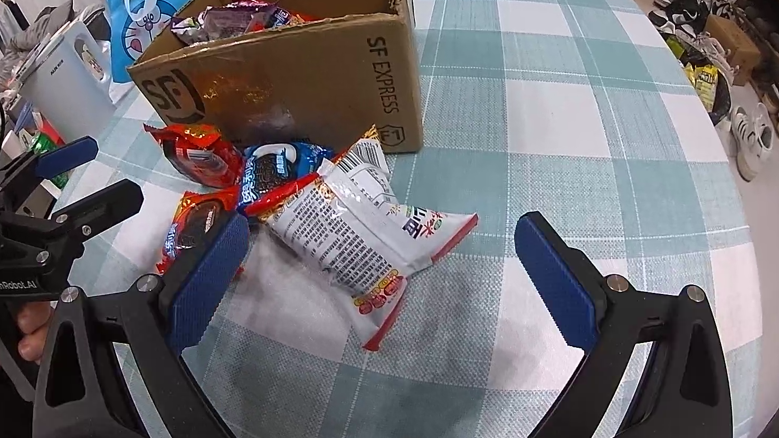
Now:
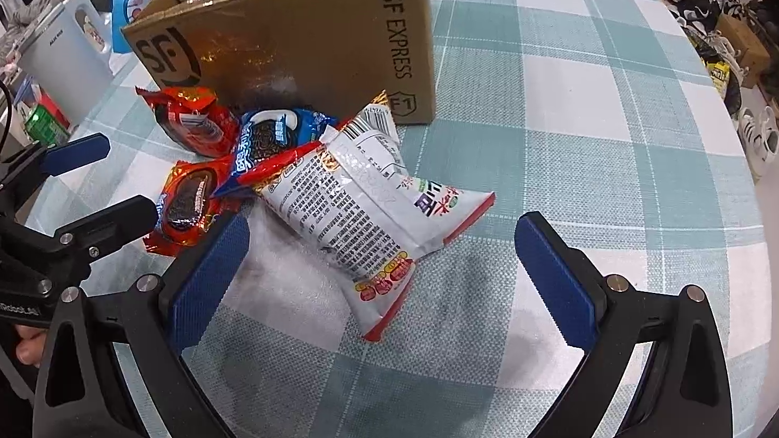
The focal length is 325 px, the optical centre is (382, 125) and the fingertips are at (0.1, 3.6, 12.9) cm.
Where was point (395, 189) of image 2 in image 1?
[385, 216]
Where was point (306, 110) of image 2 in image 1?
[304, 143]
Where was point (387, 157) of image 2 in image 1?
[377, 188]
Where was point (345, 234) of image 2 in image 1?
[343, 256]
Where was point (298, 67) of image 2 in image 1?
[295, 105]
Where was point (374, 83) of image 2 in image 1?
[364, 119]
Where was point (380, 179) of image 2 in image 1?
[371, 207]
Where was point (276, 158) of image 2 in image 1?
[278, 190]
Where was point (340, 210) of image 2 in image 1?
[338, 236]
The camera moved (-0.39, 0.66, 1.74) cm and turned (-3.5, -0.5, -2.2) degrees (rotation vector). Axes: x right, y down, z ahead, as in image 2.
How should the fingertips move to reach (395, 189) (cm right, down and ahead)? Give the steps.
Same point in image 1: (385, 216)
Lens distortion: too large to triangulate
Depth by eye ≈ 12.1 cm
Right of the camera = (x − centre x) × depth ÷ focal length = (395 − 382) × 12.1 ÷ 325 = 0.5 cm
Down from the camera = (y − centre y) × depth ÷ focal length = (189 − 125) × 12.1 ÷ 325 = 2.4 cm
Offset = (right, down, depth) − fingertips = (0.5, 2.4, 12.1) − (0.1, 3.6, 12.9) = (0.4, -1.2, -0.8) cm
Would the fingertips close on that exact spot? maybe
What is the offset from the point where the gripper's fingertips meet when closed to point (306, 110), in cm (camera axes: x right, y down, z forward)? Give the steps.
Same point in image 1: (304, 143)
Lens distortion: too large to triangulate
Depth by eye ≈ 19.8 cm
Right of the camera = (x − centre x) × depth ÷ focal length = (306 − 382) × 19.8 ÷ 325 = -4.6 cm
Down from the camera = (y − centre y) × depth ÷ focal length = (110 − 125) × 19.8 ÷ 325 = -0.9 cm
Offset = (right, down, depth) − fingertips = (-4.6, -0.9, 19.8) − (0.1, 3.6, 12.9) = (-4.7, -4.5, 6.9) cm
Would the fingertips close on that exact spot? no
